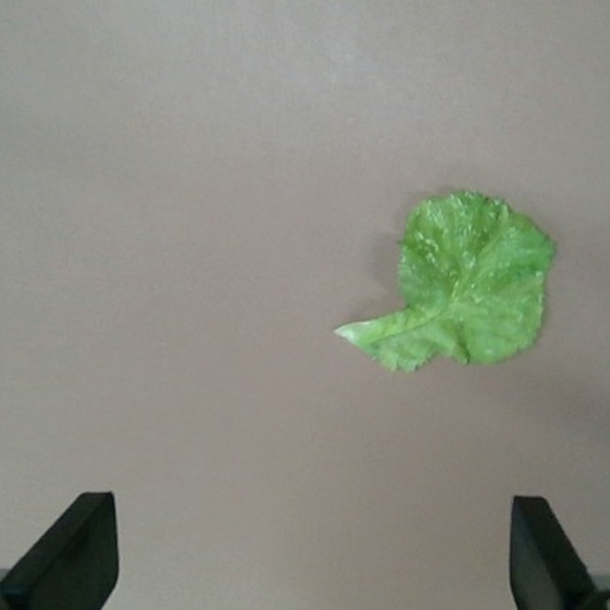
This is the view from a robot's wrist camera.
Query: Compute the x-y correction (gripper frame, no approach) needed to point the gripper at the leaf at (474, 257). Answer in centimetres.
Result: Aligning the claw with the leaf at (474, 257) in the gripper's frame takes 9.8 cm to the right and 5.1 cm up.
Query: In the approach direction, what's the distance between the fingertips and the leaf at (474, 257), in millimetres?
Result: Along the gripper's pointing direction, the leaf at (474, 257) lies ahead of the fingertips by 334 mm.
